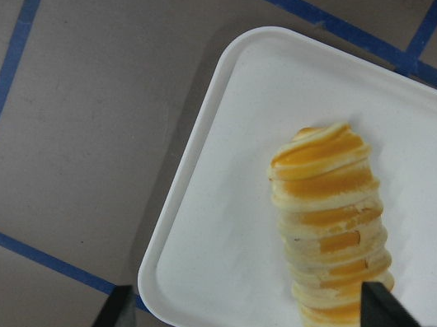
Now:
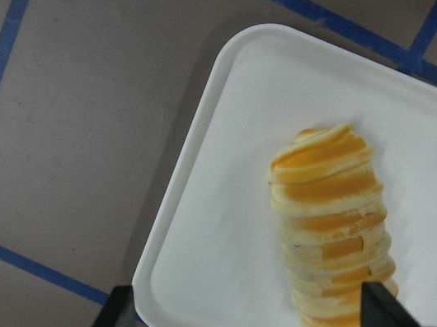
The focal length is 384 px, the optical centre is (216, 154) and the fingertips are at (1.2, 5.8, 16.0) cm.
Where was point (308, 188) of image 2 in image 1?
[307, 184]
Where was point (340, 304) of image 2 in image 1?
[338, 295]
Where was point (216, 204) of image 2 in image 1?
[219, 199]
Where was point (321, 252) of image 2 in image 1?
[320, 245]
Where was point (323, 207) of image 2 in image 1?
[321, 202]
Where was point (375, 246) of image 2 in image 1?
[371, 240]
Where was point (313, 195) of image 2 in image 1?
[312, 191]
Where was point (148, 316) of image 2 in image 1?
[154, 307]
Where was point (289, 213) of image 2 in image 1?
[289, 208]
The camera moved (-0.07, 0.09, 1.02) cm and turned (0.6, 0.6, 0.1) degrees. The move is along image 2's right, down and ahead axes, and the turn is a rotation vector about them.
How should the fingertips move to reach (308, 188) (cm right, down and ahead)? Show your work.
Match in image 1: (307, 184)
Lens distortion: small
Corrected for the turn = (307, 184) rotated by (-0.6, -0.6, -0.1) degrees = (303, 188)
Parallax in x = 303 - 308 = -5 px, too small to triangulate
Depth ~ 21.7 cm
Right of the camera = (x - centre x) * depth / focal length = (308 - 216) * 21.7 / 384 = 5.2 cm
Down from the camera = (y - centre y) * depth / focal length = (188 - 154) * 21.7 / 384 = 1.9 cm
Offset = (right, down, depth) - fingertips = (5.2, 1.9, 21.7) - (1.2, 5.8, 16.0) = (4.0, -3.9, 5.7) cm
If I closed now, would that point be between the fingertips? no
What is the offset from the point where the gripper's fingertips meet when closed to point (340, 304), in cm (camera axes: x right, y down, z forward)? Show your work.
Match in image 1: (338, 295)
Lens distortion: small
Corrected for the turn = (338, 295) rotated by (-0.6, -0.6, -0.1) degrees = (334, 299)
Parallax in x = 334 - 340 = -6 px, too small to triangulate
Depth ~ 22.5 cm
Right of the camera = (x - centre x) * depth / focal length = (340 - 216) * 22.5 / 384 = 7.3 cm
Down from the camera = (y - centre y) * depth / focal length = (304 - 154) * 22.5 / 384 = 8.8 cm
Offset = (right, down, depth) - fingertips = (7.3, 8.8, 22.5) - (1.2, 5.8, 16.0) = (6.1, 3.0, 6.5) cm
If I closed now, would that point be between the fingertips? no
